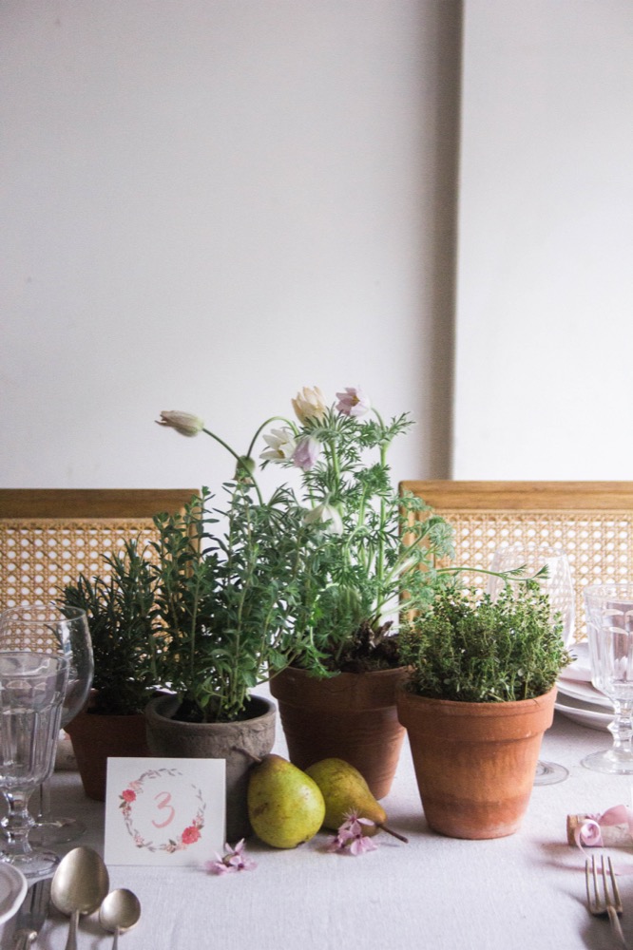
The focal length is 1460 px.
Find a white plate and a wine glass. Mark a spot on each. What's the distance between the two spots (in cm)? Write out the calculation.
White plate: at (584, 712), depth ≈ 140.0 cm
Wine glass: at (556, 603), depth ≈ 138.3 cm
Gap in the image plane ≈ 11.0 cm
Depth gap = 140.0 − 138.3 = 1.7 cm
Distance = √(gap in the image plane² + depth gap²) = √(11.0² + 1.7²) = 11.1 cm
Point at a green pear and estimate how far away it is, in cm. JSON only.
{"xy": [283, 803], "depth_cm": 111.3}
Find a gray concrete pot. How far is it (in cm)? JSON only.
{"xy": [216, 748], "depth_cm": 113.0}
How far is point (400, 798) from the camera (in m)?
1.240
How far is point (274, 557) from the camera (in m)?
1.169
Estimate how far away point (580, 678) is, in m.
1.458
